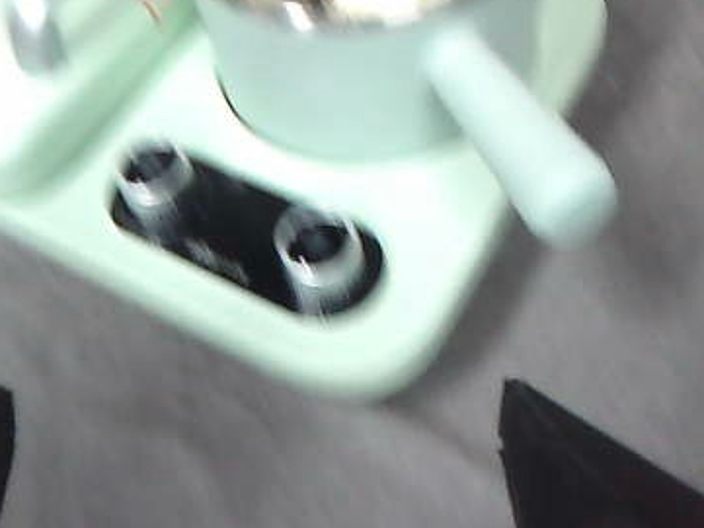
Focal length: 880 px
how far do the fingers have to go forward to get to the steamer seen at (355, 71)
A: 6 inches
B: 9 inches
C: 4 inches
B: 9 inches
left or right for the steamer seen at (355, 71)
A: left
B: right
B: right
